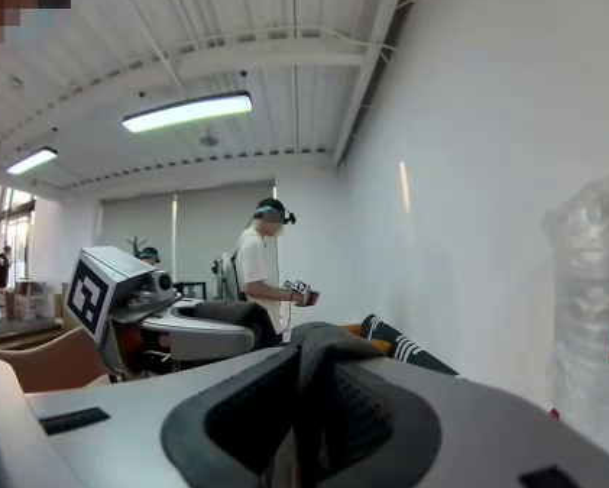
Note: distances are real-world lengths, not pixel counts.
Prompt: How much is the distance from pixel (462, 76) to pixel (120, 155)?
Response: Roughly 12.8 feet.

Prompt: distance from camera to pixel (159, 232)?
Response: Roughly 10.6 feet.

Prompt: In terms of distance to the camera, which is greater: pixel (391, 223) or pixel (350, 187)?
Response: Pixel (350, 187).

Prompt: From this vantage point, how far off is pixel (120, 155)?
Response: Roughly 8.3 feet.

Prompt: depth of pixel (391, 158)
Response: Roughly 5.1 feet.

Prompt: Estimate how far pixel (391, 223) lies from pixel (159, 232) in the physical scene.
Response: Roughly 11.3 feet.

